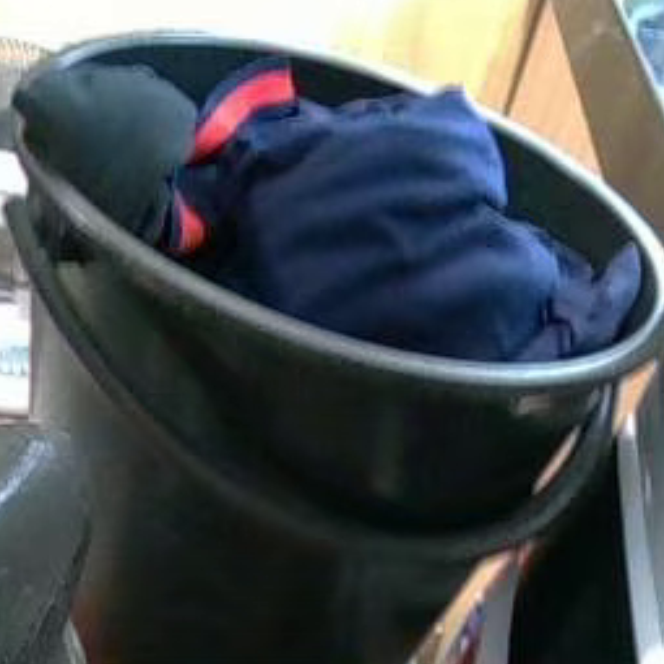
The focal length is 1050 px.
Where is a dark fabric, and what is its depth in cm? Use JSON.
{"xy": [108, 126], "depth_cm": 40.8}
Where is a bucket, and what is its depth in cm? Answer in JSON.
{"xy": [305, 485], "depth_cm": 38.7}
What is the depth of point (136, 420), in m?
0.391
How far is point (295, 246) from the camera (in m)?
0.420
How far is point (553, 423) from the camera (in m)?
0.392
